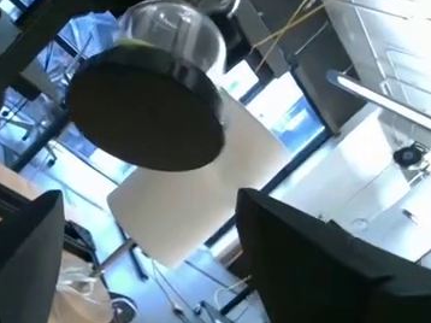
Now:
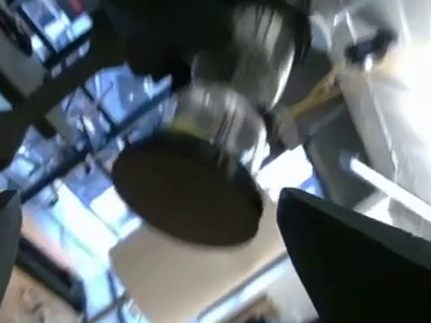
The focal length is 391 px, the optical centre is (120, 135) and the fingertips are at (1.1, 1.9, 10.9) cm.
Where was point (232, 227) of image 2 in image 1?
[203, 145]
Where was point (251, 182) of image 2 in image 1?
[212, 88]
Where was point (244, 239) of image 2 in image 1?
[213, 158]
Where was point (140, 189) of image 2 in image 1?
[97, 120]
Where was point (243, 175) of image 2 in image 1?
[204, 82]
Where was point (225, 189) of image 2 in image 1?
[188, 103]
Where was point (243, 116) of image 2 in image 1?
[198, 22]
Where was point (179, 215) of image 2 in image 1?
[141, 143]
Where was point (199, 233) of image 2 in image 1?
[170, 159]
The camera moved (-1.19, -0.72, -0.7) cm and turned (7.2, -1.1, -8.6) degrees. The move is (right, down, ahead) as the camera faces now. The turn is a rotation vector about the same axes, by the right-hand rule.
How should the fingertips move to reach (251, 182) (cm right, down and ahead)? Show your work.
Match in image 1: (212, 88)
Lens distortion: small
With the camera's turn undone = (212, 88) rotated by (-7.2, 1.1, 8.6) degrees = (222, 152)
Parallax in y = 152 - 182 = -30 px
Pixels from centre = 152 - 135 = 17 px
Depth = (focal length * move down - pixels from centre * move ahead) / parallax = (391 * (-0.72) - 17 * (-0.7)) / (-30) = (-281.52 - (-11.9)) / (-30) = -269.62 / (-30) = 9.0 cm
Right of the camera = (x - centre x) * depth / focal length = (251 - 120) * 9.0 / 391 = 3.0 cm
Down from the camera = (y - centre y) * depth / focal length = (182 - 135) * 9.0 / 391 = 1.1 cm
From the fingertips = (right, down, depth) - fingertips = (3.0, 1.1, 9.0) - (1.1, 1.9, 10.9) = (1.9, -0.8, -1.9) cm
Between the fingers? maybe
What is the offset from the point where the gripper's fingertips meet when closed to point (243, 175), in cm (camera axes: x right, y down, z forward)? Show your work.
Match in image 1: (204, 82)
Lens distortion: small
With the camera's turn undone = (204, 82) rotated by (-7.2, 1.1, 8.6) degrees = (215, 145)
Parallax in y = 145 - 175 = -30 px
Pixels from centre = 145 - 135 = 10 px
Depth = (focal length * move down - pixels from centre * move ahead) / parallax = (391 * (-0.72) - 10 * (-0.7)) / (-30) = (-281.52 - (-7)) / (-30) = -274.52 / (-30) = 9.2 cm
Right of the camera = (x - centre x) * depth / focal length = (243 - 120) * 9.2 / 391 = 2.9 cm
Down from the camera = (y - centre y) * depth / focal length = (175 - 135) * 9.2 / 391 = 0.9 cm
From the fingertips = (right, down, depth) - fingertips = (2.9, 0.9, 9.2) - (1.1, 1.9, 10.9) = (1.8, -1.0, -1.7) cm
Between the fingers? maybe
